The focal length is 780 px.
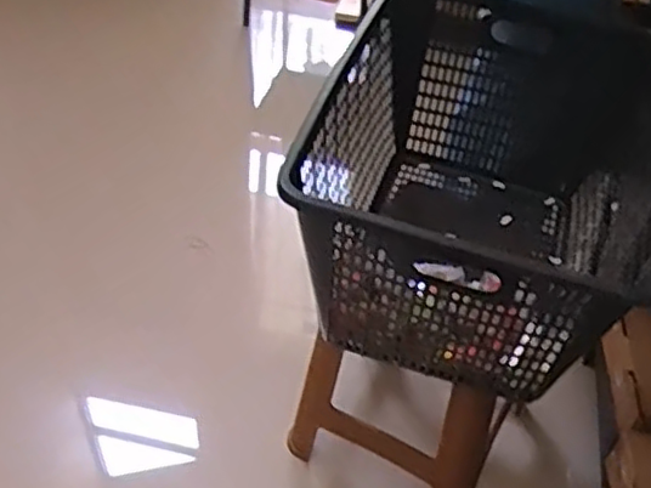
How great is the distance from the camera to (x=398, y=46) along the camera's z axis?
1.244 metres

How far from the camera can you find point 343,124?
106.5 centimetres

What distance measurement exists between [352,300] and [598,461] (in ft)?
2.691

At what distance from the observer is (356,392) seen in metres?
1.703

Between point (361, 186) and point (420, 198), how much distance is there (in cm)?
19.4

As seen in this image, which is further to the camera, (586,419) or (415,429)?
(415,429)

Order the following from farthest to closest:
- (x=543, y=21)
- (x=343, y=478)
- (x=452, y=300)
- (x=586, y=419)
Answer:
(x=343, y=478), (x=586, y=419), (x=543, y=21), (x=452, y=300)

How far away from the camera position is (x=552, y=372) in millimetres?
951

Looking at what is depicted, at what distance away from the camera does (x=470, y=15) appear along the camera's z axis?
1245 mm

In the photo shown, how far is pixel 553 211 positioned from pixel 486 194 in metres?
0.120

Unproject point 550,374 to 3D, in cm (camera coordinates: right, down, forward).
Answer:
(28.4, 16.5, 96.1)

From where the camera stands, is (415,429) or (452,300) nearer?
(452,300)

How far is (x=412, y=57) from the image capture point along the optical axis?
1271mm

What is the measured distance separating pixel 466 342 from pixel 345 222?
0.231 meters

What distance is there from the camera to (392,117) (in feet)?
4.378

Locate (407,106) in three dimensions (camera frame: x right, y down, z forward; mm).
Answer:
(143, -240, 1343)

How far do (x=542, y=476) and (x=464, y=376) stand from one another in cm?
64.7

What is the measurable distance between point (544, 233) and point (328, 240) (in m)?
0.568

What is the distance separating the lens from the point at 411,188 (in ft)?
4.523

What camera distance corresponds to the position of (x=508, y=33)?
1277 millimetres

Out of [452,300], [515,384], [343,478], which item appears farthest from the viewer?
[343,478]

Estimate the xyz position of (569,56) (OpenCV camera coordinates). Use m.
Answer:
(0.423, -0.326, 1.323)

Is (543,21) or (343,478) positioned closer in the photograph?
(543,21)
